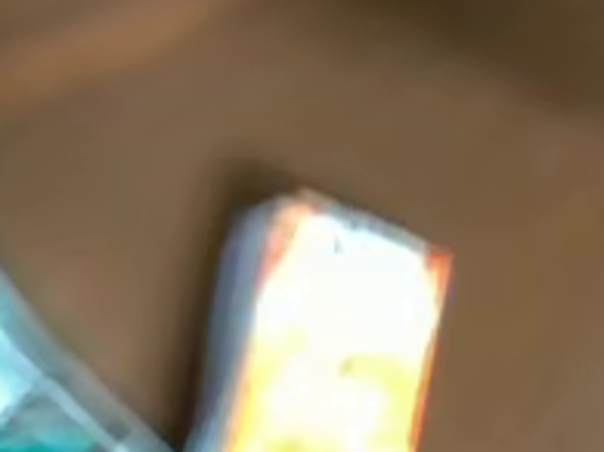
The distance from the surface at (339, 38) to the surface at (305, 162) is 37 mm.
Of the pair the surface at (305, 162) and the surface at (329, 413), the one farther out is the surface at (305, 162).
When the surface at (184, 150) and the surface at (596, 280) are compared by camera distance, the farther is the surface at (596, 280).
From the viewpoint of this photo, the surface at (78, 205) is 245 mm away.
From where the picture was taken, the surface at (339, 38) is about 285 mm away.
